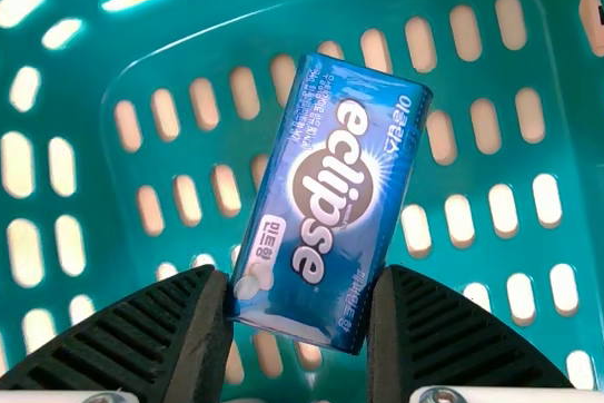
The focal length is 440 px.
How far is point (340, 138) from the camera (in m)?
0.118
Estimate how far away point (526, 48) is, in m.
0.171
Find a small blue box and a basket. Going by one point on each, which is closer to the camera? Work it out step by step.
Small blue box: at (333, 189), depth ≈ 11.7 cm
Basket: at (130, 98), depth ≈ 18.6 cm
Comparison: 11.7 < 18.6
Closer: small blue box
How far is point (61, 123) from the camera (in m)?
0.169
